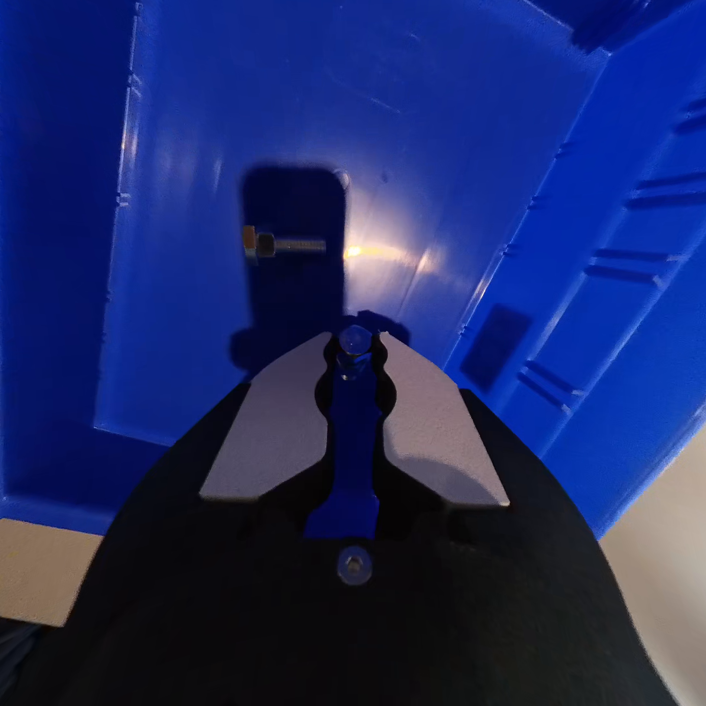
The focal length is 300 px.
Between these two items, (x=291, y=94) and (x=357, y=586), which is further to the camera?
(x=291, y=94)

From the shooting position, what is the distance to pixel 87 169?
118 millimetres

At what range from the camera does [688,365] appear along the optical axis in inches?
3.12

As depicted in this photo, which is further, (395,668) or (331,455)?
(331,455)

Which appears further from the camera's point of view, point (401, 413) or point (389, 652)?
point (401, 413)

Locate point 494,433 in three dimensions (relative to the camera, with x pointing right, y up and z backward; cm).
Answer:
(3.8, -2.2, -8.1)

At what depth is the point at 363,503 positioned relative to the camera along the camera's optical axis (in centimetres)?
20.8

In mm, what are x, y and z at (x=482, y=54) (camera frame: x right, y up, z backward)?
(55, 125, -126)

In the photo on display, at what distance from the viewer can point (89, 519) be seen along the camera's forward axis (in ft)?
0.466

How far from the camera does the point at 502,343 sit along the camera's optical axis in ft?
0.455

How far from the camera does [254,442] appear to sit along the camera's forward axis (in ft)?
0.246

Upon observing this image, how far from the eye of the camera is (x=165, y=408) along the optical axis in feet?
0.582

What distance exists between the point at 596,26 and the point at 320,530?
10.66 inches

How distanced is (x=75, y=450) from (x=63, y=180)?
0.136m

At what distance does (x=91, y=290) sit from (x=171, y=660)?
15.7cm

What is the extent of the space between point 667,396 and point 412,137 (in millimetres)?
135

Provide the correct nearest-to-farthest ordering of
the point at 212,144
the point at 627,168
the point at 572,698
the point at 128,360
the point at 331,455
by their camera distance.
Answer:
the point at 572,698, the point at 331,455, the point at 627,168, the point at 212,144, the point at 128,360

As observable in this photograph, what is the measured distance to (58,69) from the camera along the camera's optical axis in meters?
0.097

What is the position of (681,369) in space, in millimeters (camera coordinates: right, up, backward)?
(88, -5, -80)

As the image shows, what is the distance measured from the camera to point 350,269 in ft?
0.508

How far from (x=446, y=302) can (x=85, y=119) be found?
170mm

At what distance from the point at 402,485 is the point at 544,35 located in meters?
0.185

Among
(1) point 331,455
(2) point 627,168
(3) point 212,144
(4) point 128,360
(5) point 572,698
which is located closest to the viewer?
(5) point 572,698
